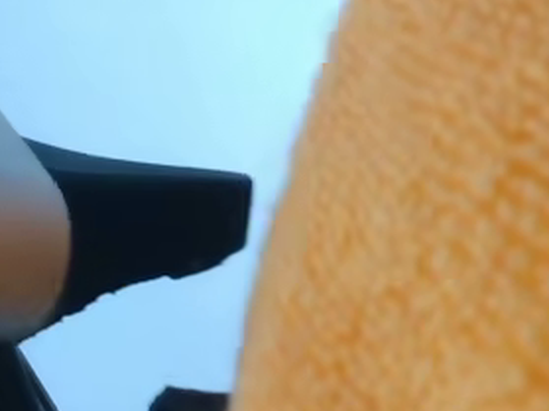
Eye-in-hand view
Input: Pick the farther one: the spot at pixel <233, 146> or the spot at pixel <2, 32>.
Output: spot at pixel <2, 32>
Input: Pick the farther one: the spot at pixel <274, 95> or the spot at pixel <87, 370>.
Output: spot at pixel <87, 370>
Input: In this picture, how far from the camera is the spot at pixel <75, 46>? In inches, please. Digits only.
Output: 16
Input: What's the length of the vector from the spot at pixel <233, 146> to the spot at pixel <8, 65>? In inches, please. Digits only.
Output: 6
